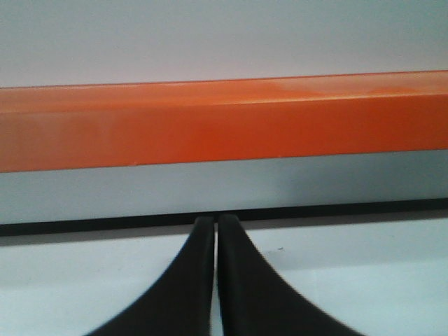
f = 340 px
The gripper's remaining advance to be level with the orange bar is 0.4in.
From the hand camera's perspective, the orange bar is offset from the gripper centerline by 1.5in up.
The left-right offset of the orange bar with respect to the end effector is 1.7in to the left.
